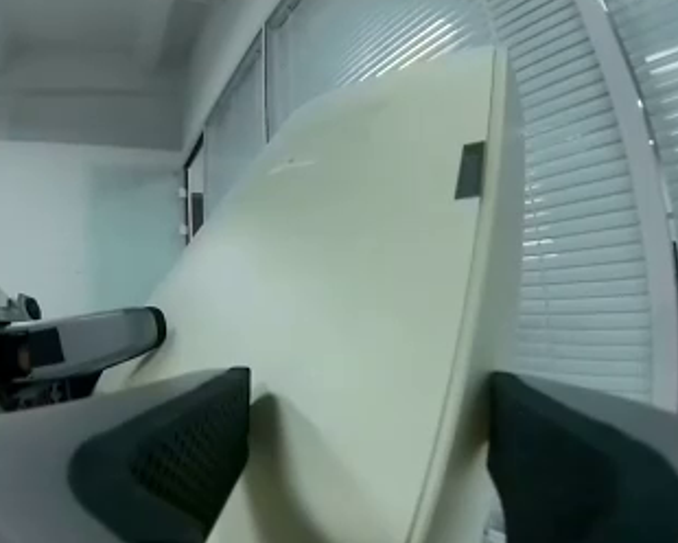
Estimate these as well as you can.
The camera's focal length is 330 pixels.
Query: The spot at pixel (329, 71): more than 1400 millimeters from the lens or not? Answer yes or no.
Result: No
Query: How far back from the lens is the spot at pixel (534, 147)? Tell me briefly.
Result: 433 millimeters or so.
Query: Estimate the camera's range to the spot at pixel (530, 90). Tell me briefly.
Result: 420 millimeters from the camera.
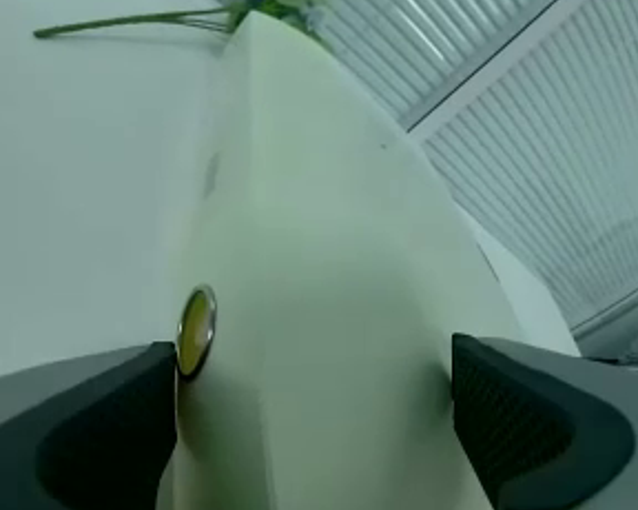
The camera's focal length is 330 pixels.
Query: The spot at pixel (550, 276): more than 300 millimeters from the lens or not? Answer yes or no.
Result: Yes
Query: How far back from the lens is the spot at pixel (577, 196)? Tell me briefly.
Result: 613 millimeters or so.
Query: Estimate the camera's range to the spot at pixel (541, 138). Tell me briefly.
Result: 519 millimeters from the camera.
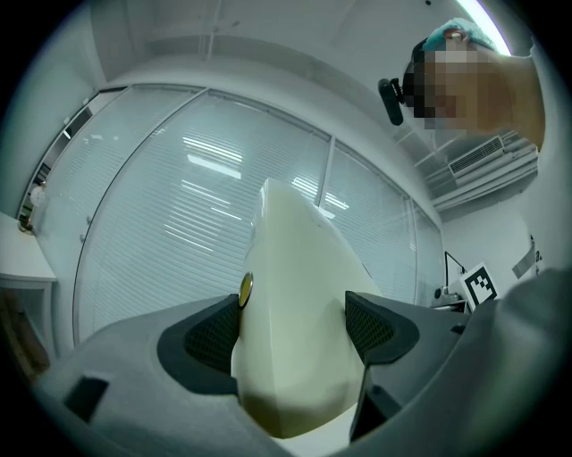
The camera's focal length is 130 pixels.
Query: The spot at pixel (252, 177): more than 1100 millimeters from the lens or not? Answer yes or no.
Result: No
Query: How far back from the lens is the spot at pixel (273, 170)? Tell me briefly.
Result: 698 millimeters or so.
Query: Estimate the camera's range to the spot at pixel (193, 176). Tell me briefly.
Result: 538 millimeters from the camera.
